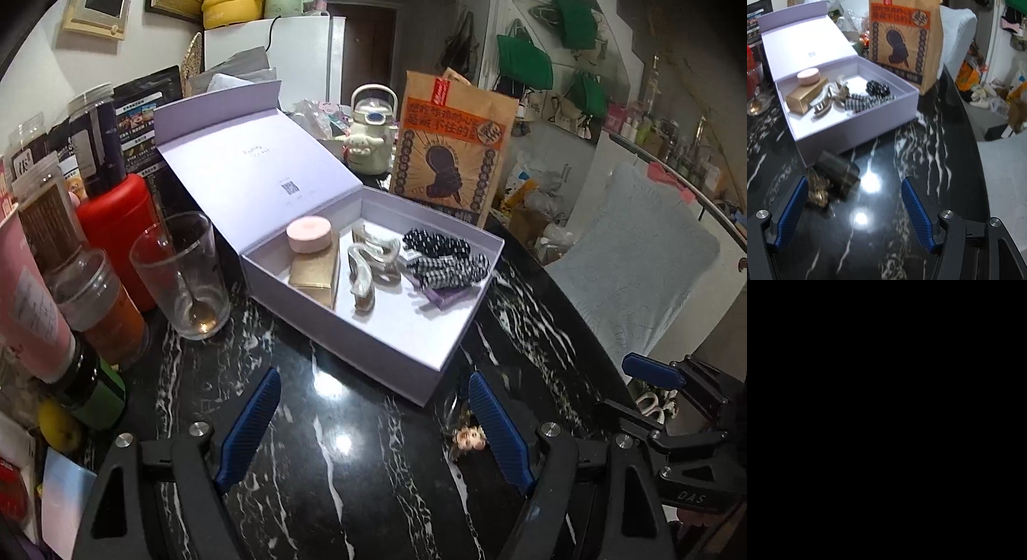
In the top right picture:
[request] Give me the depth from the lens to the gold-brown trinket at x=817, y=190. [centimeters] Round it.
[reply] 20 cm
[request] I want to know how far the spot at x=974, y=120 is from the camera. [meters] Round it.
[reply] 1.51 m
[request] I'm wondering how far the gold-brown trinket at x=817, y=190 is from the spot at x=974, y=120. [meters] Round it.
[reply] 1.62 m
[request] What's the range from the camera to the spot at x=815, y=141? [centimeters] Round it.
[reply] 22 cm
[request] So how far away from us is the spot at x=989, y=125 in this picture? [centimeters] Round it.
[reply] 147 cm
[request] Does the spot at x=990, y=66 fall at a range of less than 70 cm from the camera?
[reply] Nope
